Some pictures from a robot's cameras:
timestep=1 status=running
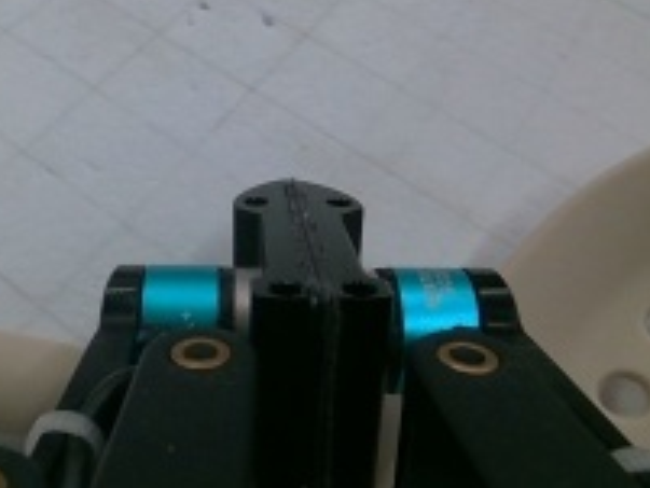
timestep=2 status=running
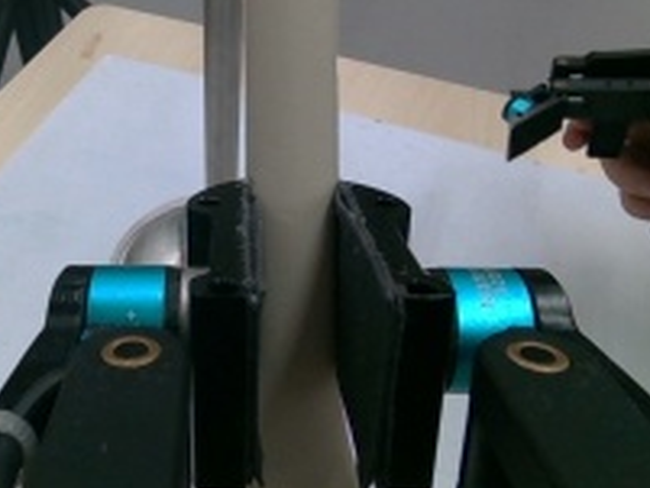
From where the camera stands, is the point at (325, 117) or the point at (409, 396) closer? The point at (409, 396)
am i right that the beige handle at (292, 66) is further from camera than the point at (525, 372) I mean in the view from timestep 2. Yes
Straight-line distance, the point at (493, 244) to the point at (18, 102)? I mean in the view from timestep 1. 89 mm
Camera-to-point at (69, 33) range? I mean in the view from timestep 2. 649 mm
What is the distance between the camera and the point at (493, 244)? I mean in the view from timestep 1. 128 mm
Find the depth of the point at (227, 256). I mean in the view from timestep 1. 111 mm
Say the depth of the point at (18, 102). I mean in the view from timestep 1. 121 mm
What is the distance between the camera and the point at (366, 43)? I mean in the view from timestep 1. 147 mm
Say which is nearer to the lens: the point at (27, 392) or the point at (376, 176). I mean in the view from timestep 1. The point at (27, 392)
